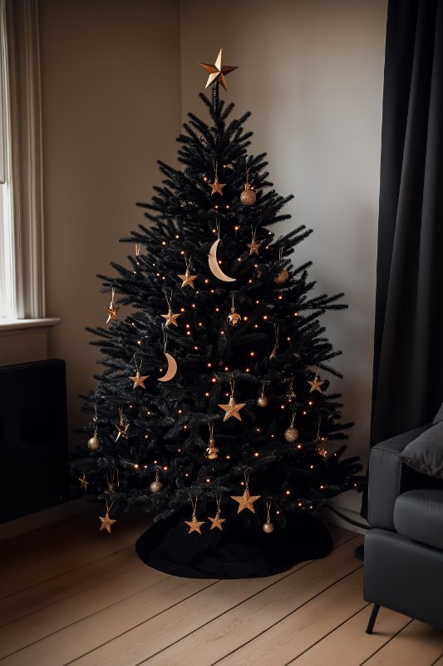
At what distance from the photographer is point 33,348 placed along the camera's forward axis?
2.77m

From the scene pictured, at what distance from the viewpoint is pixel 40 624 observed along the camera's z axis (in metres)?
2.14

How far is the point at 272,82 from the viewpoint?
302 cm

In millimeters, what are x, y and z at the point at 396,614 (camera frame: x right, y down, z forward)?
(571, 915, 2215)

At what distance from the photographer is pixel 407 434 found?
2.17 meters

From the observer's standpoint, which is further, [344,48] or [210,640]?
[344,48]

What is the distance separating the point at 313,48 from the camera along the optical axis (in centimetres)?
286

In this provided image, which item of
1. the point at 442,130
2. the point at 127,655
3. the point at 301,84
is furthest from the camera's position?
the point at 301,84

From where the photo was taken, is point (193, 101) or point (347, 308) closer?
point (347, 308)

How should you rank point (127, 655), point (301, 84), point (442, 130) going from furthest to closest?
point (301, 84)
point (442, 130)
point (127, 655)

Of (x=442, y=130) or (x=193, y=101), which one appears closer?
(x=442, y=130)

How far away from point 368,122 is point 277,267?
823mm

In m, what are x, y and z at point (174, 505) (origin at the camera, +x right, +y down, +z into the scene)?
(-0.16, 0.60, 2.35)

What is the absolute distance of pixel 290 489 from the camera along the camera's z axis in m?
2.43

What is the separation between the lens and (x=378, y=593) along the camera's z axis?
2.06 m

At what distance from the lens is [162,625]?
7.04 feet

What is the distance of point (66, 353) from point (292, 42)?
1.66 metres

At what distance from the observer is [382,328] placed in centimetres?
267

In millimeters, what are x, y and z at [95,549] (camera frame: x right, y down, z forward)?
(-495, 851, 2688)

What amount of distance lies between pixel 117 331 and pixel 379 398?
1.02m

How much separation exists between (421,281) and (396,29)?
0.93 m

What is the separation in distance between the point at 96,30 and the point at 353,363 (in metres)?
1.82

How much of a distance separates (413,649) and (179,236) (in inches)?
59.7
